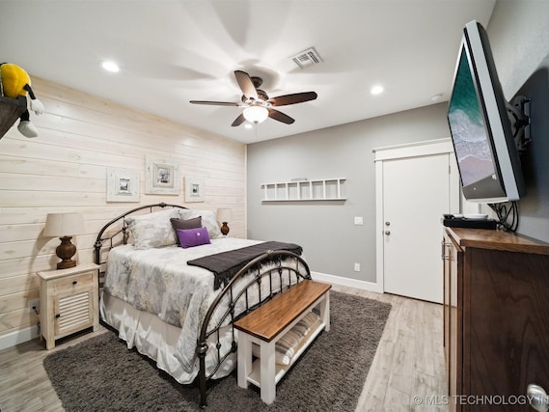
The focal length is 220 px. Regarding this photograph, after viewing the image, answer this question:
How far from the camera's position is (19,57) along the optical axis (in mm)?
2052

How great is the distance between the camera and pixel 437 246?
2.89 meters

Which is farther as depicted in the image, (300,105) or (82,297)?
(300,105)

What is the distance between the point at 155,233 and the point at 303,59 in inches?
97.6

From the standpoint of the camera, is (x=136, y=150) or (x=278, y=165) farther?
(x=278, y=165)

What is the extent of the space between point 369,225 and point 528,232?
2.47 metres

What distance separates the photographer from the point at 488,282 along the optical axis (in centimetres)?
79

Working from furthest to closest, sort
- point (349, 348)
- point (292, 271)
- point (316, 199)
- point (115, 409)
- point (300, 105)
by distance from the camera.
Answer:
point (316, 199), point (300, 105), point (292, 271), point (349, 348), point (115, 409)

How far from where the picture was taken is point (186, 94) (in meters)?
2.71

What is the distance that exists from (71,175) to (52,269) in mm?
1027

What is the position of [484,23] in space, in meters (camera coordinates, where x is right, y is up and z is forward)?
(1.60, 1.39, 1.67)

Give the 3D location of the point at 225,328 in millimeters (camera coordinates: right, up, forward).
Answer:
(-370, -928, 1716)

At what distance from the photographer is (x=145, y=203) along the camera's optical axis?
326 centimetres

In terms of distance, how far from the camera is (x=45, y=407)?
1.53m

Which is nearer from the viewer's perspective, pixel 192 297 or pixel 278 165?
pixel 192 297

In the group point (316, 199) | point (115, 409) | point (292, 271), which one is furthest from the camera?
point (316, 199)

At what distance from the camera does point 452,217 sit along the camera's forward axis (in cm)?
138

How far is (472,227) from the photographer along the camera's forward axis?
1228 millimetres

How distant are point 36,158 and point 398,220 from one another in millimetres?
4313

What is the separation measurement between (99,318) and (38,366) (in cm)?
67

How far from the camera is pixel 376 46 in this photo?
188cm

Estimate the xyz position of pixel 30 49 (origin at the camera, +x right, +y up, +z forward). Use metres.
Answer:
(-2.06, 1.32, 1.96)

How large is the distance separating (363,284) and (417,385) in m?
1.85
